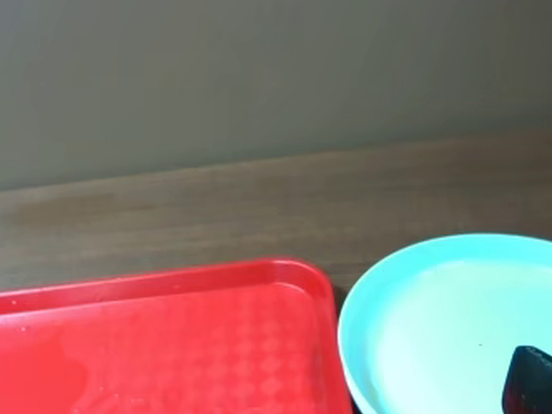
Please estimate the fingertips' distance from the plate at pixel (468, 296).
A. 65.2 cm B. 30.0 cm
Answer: B
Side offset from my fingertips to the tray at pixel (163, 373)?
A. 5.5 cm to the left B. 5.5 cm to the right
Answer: A
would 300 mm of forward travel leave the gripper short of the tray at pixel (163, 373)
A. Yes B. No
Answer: B
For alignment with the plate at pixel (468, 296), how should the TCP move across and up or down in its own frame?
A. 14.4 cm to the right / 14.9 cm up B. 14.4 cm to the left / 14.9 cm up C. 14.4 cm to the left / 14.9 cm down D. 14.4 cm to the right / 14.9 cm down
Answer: D
